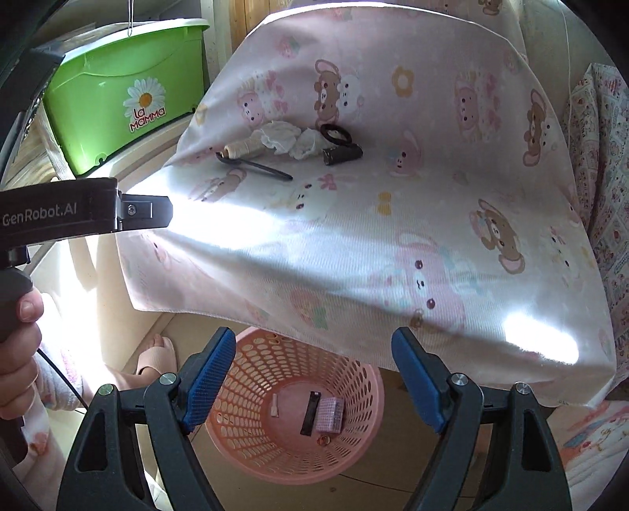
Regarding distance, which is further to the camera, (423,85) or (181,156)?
(181,156)

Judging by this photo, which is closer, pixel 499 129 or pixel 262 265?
pixel 262 265

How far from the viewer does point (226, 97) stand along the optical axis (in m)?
0.24

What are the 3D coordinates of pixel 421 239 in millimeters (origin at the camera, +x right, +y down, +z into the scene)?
(76, -18, 159)

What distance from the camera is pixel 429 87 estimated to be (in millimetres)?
187

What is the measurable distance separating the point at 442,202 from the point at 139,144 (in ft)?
1.80

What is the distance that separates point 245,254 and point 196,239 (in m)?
0.05

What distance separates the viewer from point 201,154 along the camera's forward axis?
293 mm

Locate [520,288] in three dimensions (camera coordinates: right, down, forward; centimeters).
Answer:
(14.7, 1.6, 12.5)

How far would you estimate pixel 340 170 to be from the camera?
23.4cm

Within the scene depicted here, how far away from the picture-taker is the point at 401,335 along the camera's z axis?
0.10m

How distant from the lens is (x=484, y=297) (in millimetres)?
123

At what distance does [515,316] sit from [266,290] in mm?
166

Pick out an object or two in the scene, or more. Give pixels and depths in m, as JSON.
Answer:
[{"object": "pink basket", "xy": [251, 452], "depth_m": 0.268}]

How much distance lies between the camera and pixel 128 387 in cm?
30.2

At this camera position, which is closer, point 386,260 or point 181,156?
point 386,260

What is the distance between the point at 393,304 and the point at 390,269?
2.5 centimetres

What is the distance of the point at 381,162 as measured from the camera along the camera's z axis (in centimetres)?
24.9
